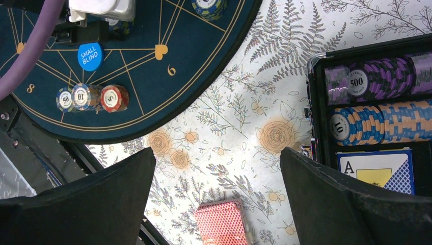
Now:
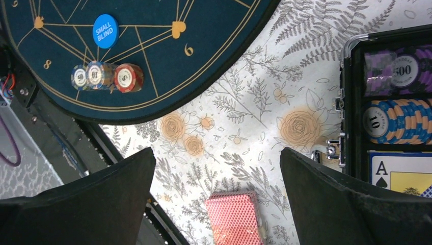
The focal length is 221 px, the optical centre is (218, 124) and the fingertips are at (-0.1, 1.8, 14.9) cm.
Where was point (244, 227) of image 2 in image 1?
[232, 234]
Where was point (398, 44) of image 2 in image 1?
[351, 60]
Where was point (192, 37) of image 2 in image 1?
[174, 58]
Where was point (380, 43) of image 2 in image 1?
[337, 59]
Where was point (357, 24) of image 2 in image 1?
[318, 44]
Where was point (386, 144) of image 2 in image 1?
[350, 145]
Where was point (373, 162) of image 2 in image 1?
[341, 162]
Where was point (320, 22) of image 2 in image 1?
[287, 43]
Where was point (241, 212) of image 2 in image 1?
[228, 219]
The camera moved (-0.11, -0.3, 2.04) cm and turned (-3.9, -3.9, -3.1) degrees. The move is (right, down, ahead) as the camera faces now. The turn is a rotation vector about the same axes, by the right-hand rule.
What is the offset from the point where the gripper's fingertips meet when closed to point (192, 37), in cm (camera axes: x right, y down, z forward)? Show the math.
Match in image 1: (174, 58)
Lens distortion: small
Corrected for the turn = (174, 58) rotated by (3.9, 3.9, 3.1) degrees = (193, 40)
Shift in y = 40 - 37 = 3 px, too small to triangulate
Depth ≈ 28.5 cm
Right of the camera ≈ -3.3 cm
Down from the camera ≈ -11.4 cm
From the fingertips = (right, down, depth) - fingertips = (-3.3, -11.4, 28.5) - (-0.1, 1.8, 14.9) = (-3.2, -13.2, 13.6) cm
Is that point where the fingertips would close? no
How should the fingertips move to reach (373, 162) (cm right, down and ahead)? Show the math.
Match in image 1: (341, 162)
Lens distortion: small
Corrected for the turn = (341, 162) rotated by (3.9, 3.9, 3.1) degrees = (358, 155)
Shift in x = 358 - 373 = -15 px
Pixels from centre = 358 - 218 = 140 px
Depth = (focal length × move right - pixels from centre × move ahead) / shift = (221 × (-0.11) - 140 × 2.04) / (-15) = (-24.31 - 285.6) / (-15) = -309.91 / (-15) = 20.7 cm
Right of the camera ≈ 14.8 cm
Down from the camera ≈ 3.6 cm
From the fingertips = (right, down, depth) - fingertips = (14.8, 3.6, 20.7) - (-0.1, 1.8, 14.9) = (14.9, 1.8, 5.8) cm
Is that point where the fingertips would close? no
